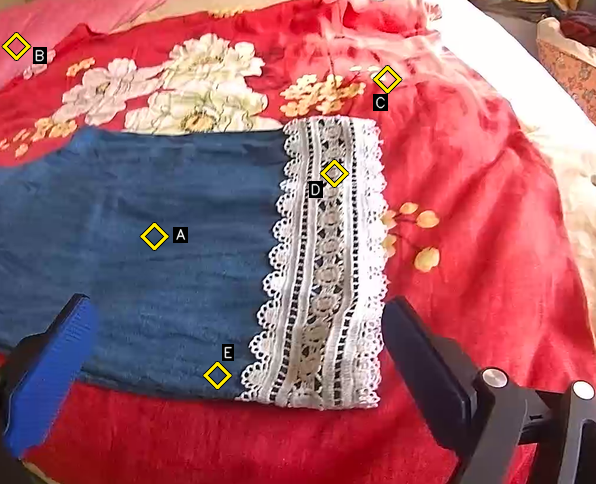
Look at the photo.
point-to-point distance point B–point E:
779 millimeters
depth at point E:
180 millimeters
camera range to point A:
238 millimeters
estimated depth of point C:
363 millimeters
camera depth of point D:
246 millimeters
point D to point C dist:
188 millimeters
